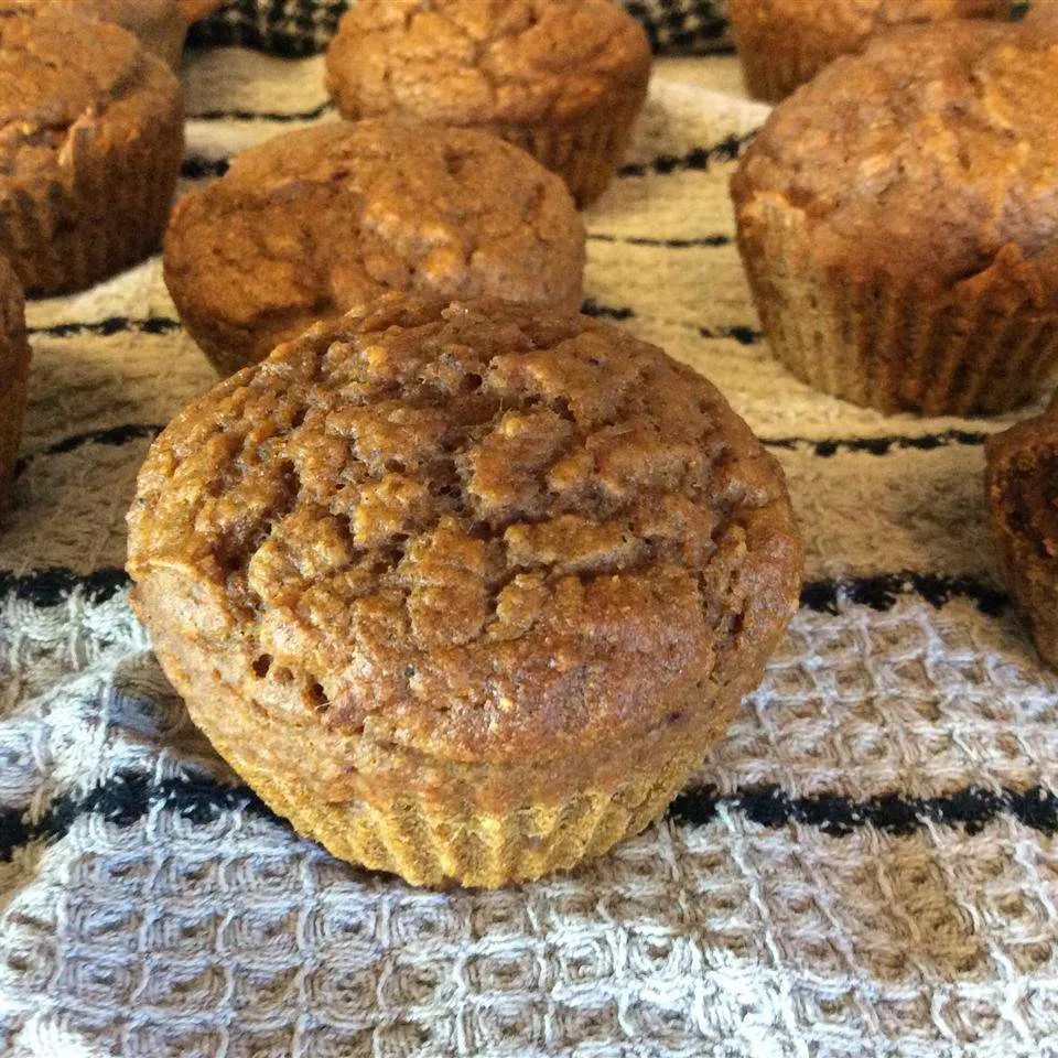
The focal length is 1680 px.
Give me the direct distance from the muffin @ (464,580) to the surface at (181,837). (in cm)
5.0
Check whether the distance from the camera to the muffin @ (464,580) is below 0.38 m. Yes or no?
yes
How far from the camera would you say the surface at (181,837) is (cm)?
19.9
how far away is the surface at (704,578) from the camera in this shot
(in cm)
18.8
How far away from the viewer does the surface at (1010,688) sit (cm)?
22.5
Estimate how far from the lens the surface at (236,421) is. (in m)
0.200
